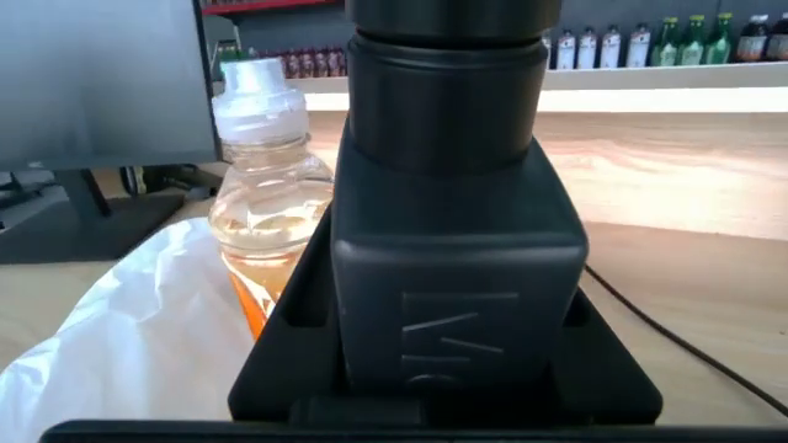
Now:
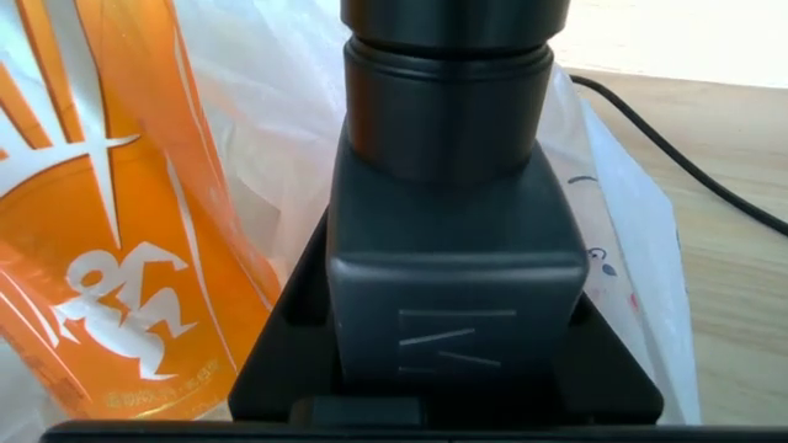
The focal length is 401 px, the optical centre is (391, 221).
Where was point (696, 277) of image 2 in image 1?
hidden
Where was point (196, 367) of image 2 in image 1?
hidden
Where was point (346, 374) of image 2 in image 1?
on the gripper
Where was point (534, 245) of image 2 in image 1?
on the gripper
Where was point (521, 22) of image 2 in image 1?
on the gripper
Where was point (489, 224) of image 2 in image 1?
on the gripper
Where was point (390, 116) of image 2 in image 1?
on the gripper
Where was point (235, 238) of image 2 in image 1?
hidden
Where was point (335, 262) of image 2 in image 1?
on the gripper
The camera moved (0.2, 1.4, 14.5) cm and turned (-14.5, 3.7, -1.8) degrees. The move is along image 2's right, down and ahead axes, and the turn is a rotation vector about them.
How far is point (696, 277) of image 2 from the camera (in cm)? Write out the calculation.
Match in image 1: hidden, so can't triangulate
Depth ~ 18.3 cm
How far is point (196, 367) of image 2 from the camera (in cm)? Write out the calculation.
Match in image 1: hidden, so can't triangulate
Depth ~ 11.1 cm
